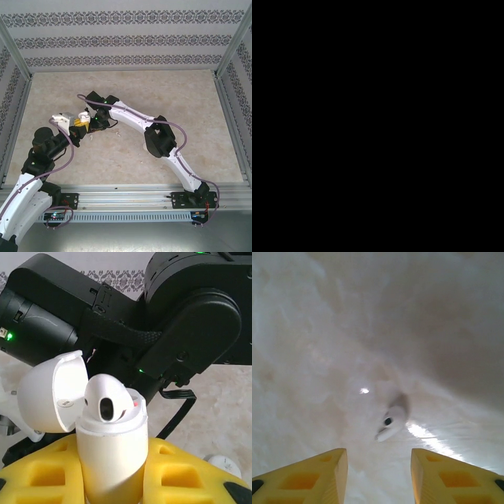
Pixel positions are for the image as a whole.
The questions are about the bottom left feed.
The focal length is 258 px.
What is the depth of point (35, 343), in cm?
15.7
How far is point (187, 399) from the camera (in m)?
0.215
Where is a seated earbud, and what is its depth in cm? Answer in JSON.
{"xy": [107, 399], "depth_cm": 6.9}
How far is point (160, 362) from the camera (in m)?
0.139
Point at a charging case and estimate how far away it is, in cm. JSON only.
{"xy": [110, 455], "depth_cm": 6.7}
